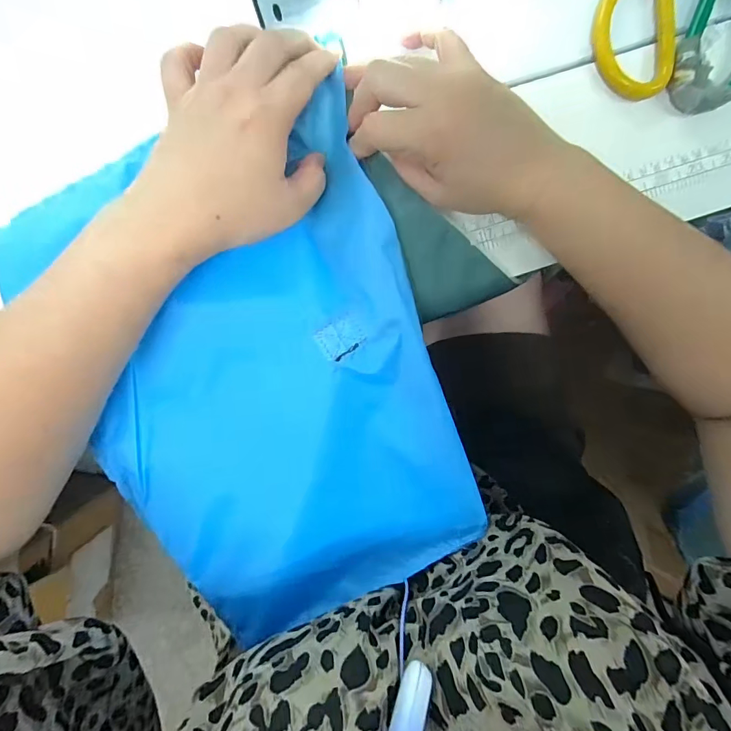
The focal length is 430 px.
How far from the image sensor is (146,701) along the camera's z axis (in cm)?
28.0

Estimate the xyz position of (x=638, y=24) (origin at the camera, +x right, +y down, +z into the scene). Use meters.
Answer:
(0.187, -0.235, 0.274)

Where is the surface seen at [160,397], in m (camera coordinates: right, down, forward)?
(-0.125, 0.018, 0.266)

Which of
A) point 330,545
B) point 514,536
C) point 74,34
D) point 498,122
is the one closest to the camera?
point 498,122

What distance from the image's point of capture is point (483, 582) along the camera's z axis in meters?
0.235

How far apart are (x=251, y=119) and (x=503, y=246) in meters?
0.172

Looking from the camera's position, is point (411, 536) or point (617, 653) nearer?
point (617, 653)

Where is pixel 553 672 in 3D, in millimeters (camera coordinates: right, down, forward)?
(79, 127, 183)

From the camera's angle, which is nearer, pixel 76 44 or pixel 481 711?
pixel 481 711

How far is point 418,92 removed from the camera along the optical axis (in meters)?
0.219

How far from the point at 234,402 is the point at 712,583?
0.276 metres

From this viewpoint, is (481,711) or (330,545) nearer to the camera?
(481,711)

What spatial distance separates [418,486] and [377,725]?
121 mm

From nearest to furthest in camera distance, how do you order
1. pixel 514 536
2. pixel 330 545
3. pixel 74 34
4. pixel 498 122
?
pixel 498 122
pixel 514 536
pixel 330 545
pixel 74 34

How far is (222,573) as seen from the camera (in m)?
0.285

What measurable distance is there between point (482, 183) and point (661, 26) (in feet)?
0.608

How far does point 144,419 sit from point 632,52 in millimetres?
405

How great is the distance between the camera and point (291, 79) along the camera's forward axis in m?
0.219

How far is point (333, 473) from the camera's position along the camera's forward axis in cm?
27.6

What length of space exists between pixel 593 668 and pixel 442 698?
0.070 meters

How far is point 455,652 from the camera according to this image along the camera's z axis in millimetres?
210

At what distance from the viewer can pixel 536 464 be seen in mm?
525

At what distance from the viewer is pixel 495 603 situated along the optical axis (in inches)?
8.49
